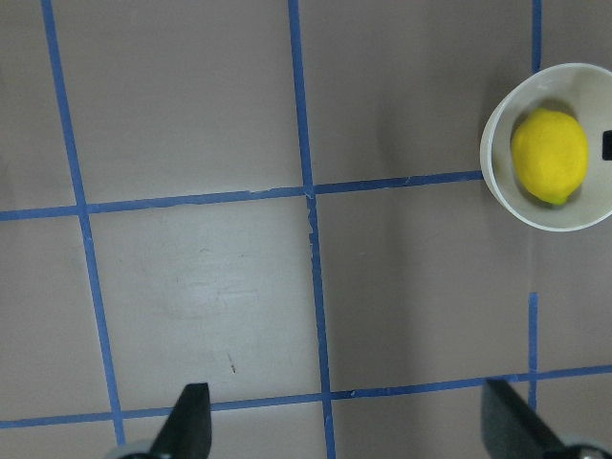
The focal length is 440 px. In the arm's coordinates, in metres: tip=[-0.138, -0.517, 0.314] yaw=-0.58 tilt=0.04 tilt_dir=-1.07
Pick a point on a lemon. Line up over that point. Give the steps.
Lemon: at (549, 142)
Going straight down, the gripper lands at: (311, 245)
Offset right in the picture ≈ 0.223 m
Offset up in the picture ≈ 0.101 m
Picture right, in the arm's axes = (cos(yaw), sin(yaw)) = (cos(-0.58), sin(-0.58)) = (0.836, -0.548)
Picture up, in the arm's axes = (-sin(yaw), cos(yaw)) = (0.548, 0.836)
Move = offset right × picture right + offset up × picture up = 0.223 × (0.836, -0.548) + 0.101 × (0.548, 0.836) = (0.242, -0.038) m
Target = tip + move = (-0.138, -0.517) + (0.242, -0.038) = (0.104, -0.555) m
Length of the move = √(0.242² + (-0.038)²) = 0.245 m
Lined up to begin with (within 0.02 m)? 0.245 ≥ 0.02, so no
